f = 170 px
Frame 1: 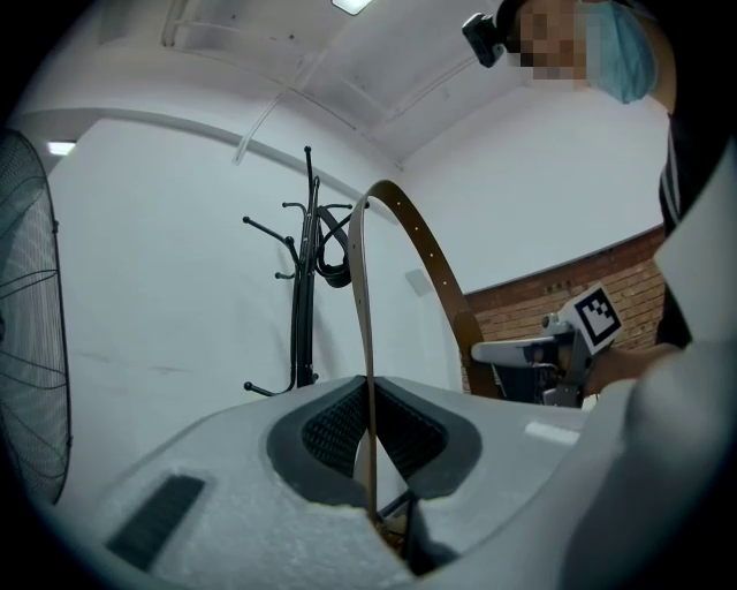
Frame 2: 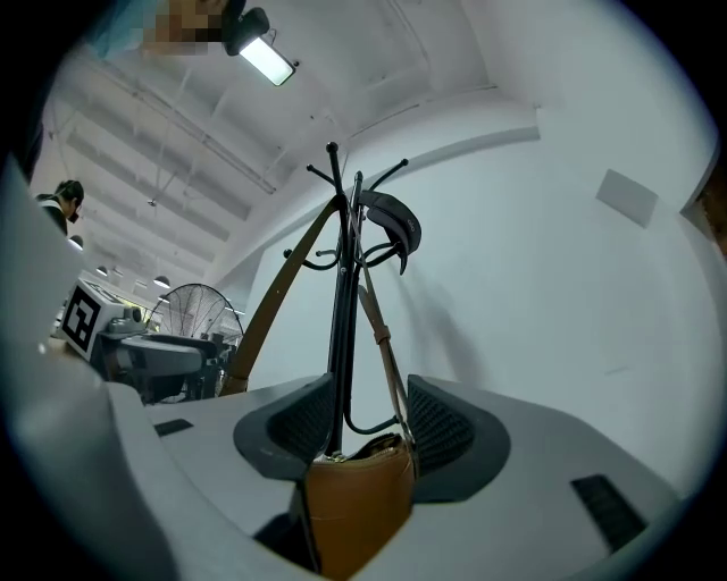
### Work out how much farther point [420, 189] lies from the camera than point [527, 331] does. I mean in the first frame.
~63.5cm.

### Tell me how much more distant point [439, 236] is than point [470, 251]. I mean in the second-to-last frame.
~17.9cm.

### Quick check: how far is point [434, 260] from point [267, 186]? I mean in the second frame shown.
~266.6cm.

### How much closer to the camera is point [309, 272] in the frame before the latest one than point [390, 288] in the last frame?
17.1cm.

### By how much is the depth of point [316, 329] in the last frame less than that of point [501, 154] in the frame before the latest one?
27.8cm.

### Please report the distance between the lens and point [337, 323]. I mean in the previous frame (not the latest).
~82.1cm.

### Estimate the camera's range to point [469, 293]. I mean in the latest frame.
~46.9cm.

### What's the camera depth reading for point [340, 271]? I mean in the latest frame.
~35.2cm.

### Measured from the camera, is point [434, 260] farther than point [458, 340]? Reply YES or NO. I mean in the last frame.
YES.

